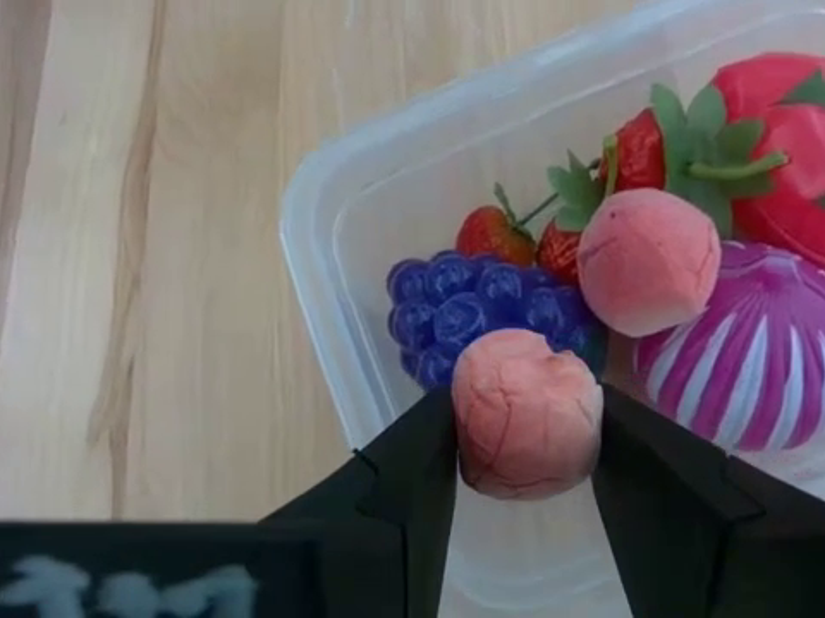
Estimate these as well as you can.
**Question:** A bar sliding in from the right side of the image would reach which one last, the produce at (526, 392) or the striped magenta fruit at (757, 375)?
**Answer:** the produce

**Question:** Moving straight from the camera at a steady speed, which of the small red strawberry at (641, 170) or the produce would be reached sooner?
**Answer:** the produce

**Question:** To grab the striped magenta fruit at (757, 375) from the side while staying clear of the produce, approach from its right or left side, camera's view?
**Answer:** right

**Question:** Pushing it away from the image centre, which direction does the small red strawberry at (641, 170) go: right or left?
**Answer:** right

